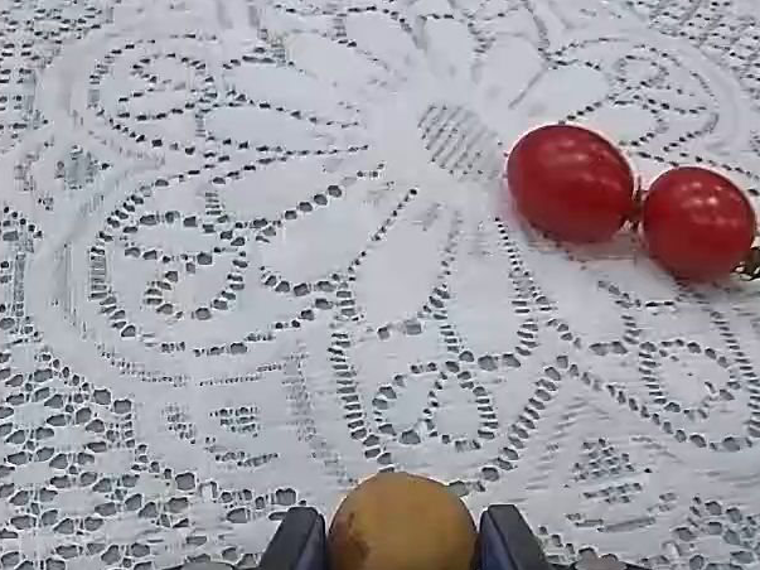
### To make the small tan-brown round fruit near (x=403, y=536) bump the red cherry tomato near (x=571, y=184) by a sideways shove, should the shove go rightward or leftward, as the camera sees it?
rightward

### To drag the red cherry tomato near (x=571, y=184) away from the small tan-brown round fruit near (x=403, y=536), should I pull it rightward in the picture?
yes

